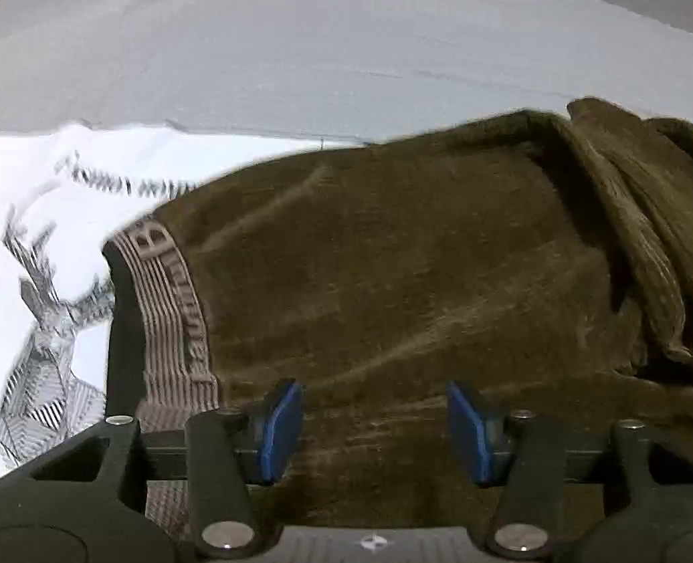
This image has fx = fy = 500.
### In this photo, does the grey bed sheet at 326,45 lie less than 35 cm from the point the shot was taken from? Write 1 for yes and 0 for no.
0

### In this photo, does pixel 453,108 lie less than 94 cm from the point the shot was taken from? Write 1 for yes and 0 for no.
1

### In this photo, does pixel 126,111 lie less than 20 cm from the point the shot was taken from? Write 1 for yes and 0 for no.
0

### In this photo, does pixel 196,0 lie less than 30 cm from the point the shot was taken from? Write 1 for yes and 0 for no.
0

